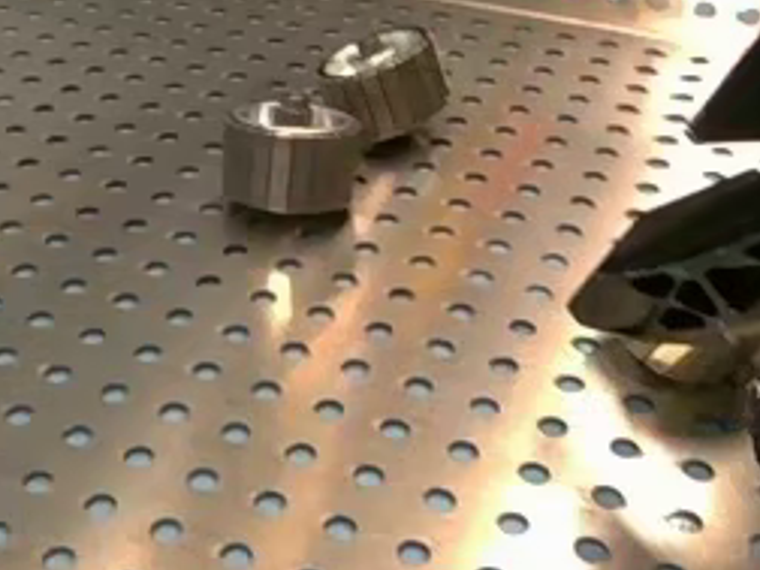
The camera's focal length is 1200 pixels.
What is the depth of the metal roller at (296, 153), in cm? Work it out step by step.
True span ≈ 3.4 cm
Edges: (224, 153), (360, 153)
Span in pixels = 360 - 224 = 136 px
Depth = focal length × true span / span in pixels = 1200 × 3.4 / 136 = 30.0 cm
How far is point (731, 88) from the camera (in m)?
0.289
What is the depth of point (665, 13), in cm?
38.8
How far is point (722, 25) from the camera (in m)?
0.384
